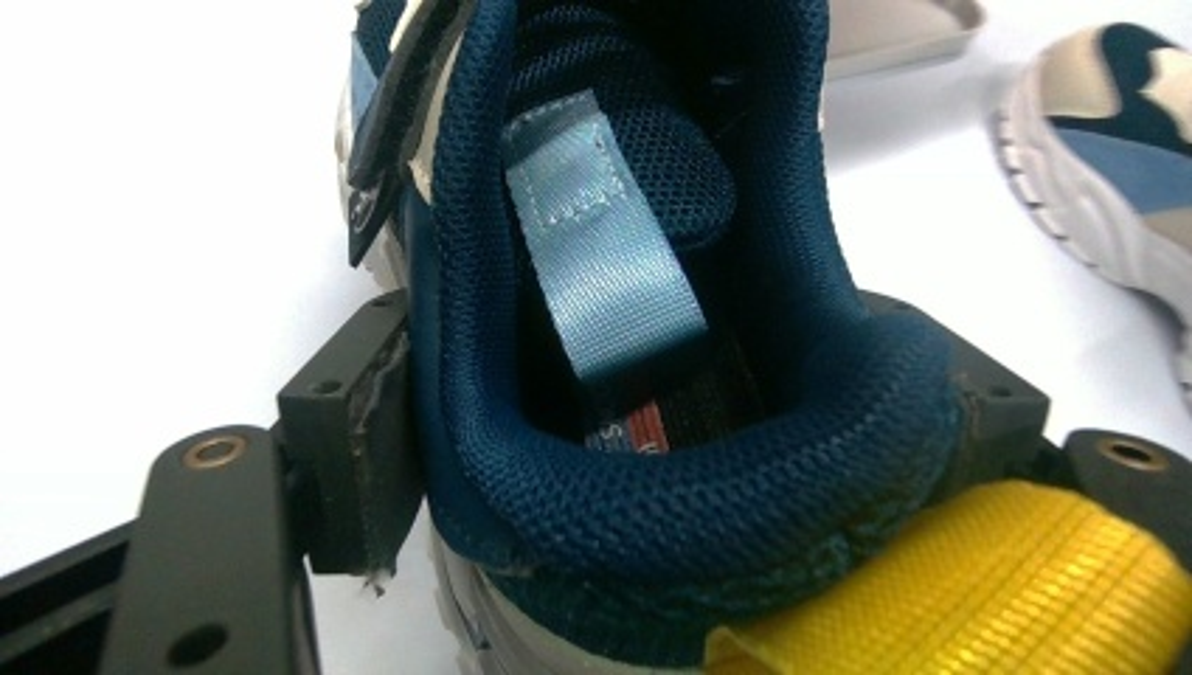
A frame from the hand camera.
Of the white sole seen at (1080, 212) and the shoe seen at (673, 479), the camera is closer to the shoe.
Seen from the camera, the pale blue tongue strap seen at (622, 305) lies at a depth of 3 inches.
